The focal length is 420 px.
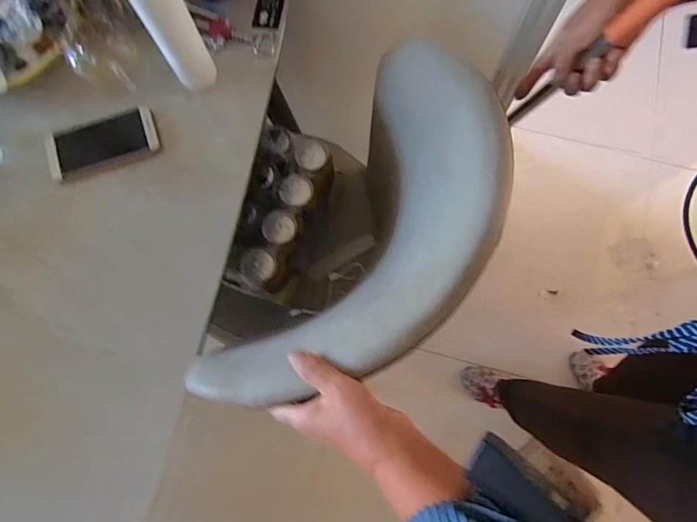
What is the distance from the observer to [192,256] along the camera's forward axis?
0.572 metres

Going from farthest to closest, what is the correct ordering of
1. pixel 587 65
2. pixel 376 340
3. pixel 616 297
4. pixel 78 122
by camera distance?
pixel 616 297
pixel 78 122
pixel 587 65
pixel 376 340

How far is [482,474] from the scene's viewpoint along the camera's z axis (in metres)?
0.280

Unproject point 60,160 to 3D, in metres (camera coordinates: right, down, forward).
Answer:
(-0.370, -0.130, 0.568)

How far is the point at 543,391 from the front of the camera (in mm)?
912

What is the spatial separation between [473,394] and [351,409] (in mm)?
898

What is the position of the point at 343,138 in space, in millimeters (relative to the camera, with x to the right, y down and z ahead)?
(-11, -298, 1027)

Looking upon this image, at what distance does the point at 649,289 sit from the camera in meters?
1.194

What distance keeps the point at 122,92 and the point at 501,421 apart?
3.663ft

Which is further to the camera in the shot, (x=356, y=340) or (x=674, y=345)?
(x=356, y=340)

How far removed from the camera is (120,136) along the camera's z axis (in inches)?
22.66

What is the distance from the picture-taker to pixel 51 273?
0.535 m

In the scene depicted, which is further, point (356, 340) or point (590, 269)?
point (590, 269)

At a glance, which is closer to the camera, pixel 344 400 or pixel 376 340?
pixel 344 400

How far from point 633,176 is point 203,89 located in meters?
1.363

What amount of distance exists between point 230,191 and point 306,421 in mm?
337

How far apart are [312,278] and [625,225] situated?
1.151 meters

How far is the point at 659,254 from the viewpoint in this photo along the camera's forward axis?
1258 mm

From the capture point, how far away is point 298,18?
80.2 cm

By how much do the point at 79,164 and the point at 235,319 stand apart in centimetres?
34.7

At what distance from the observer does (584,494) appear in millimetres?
1017

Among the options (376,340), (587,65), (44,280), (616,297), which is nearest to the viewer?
(376,340)

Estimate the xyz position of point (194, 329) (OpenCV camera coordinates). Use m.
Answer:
(-0.198, 0.089, 0.560)
